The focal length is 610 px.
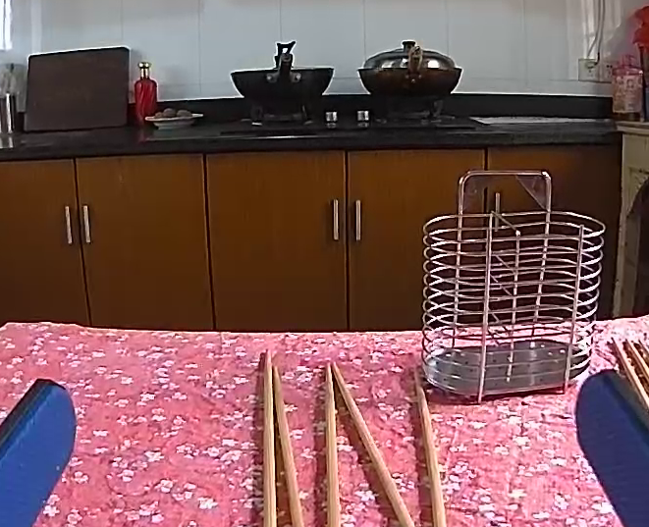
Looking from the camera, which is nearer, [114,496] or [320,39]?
[114,496]

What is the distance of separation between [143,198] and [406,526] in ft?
4.715

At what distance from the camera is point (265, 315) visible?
1693 millimetres

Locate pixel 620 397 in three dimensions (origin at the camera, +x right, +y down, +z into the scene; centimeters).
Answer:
(5.2, 2.5, 9.6)

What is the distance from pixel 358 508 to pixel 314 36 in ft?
6.328

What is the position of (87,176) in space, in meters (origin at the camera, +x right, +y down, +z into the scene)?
(-0.659, -0.234, 1.587)

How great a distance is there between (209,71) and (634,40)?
158.9 centimetres

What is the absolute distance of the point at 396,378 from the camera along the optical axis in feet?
1.645

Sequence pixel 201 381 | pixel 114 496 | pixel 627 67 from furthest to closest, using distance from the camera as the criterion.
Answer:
pixel 627 67 → pixel 201 381 → pixel 114 496

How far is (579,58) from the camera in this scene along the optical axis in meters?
2.028

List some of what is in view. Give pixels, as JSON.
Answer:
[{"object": "round wire utensil rack", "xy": [512, 291]}]

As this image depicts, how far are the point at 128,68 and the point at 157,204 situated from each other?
71.6cm

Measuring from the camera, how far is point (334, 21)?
2.006 metres

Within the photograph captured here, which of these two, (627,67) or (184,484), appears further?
(627,67)

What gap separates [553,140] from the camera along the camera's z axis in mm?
1553

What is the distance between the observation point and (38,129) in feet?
6.602

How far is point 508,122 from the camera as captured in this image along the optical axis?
6.587 feet

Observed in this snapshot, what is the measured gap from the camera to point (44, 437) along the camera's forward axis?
0.102m
